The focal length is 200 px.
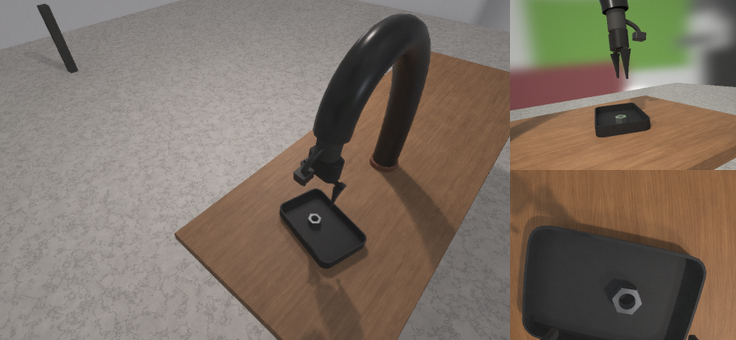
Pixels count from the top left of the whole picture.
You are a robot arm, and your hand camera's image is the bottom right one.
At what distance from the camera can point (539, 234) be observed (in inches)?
9.17

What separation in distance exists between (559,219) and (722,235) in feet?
0.713

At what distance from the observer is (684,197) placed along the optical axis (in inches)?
9.30

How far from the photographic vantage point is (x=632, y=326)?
0.255m

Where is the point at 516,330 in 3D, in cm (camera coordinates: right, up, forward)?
(-16.8, -11.7, 26.0)

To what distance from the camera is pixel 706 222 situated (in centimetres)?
24.0

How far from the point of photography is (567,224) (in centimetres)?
24.0

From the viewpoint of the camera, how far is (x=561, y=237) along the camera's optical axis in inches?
9.42

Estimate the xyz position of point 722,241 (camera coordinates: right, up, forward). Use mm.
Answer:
(136, 19, 243)

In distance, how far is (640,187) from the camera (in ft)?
0.770

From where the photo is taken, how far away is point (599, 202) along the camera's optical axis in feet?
0.778
